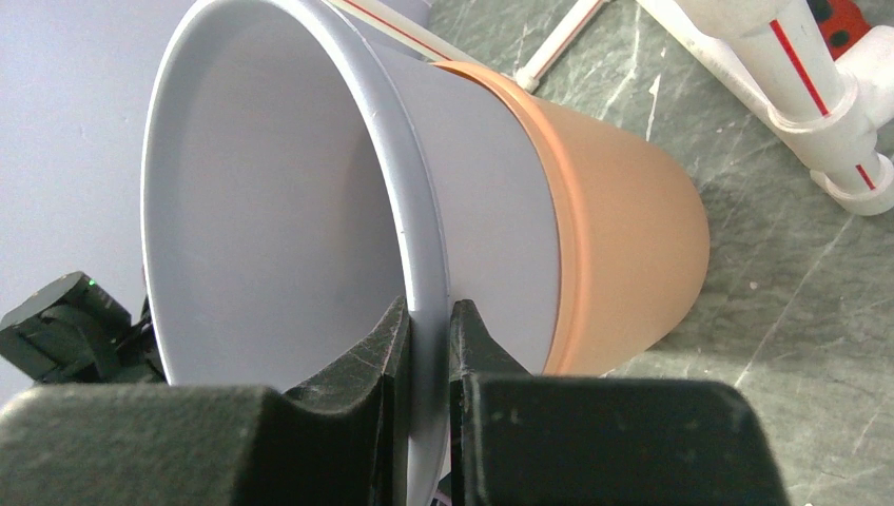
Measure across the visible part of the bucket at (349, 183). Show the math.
Real size ~ 25.1 cm
Edge pixels: (143, 157), (582, 346)
Size in pixels = sqrt((582 - 143)**2 + (346 - 157)**2) = 478 px
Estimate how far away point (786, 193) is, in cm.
36.0
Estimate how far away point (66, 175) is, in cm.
59.2
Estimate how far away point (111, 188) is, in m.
0.623
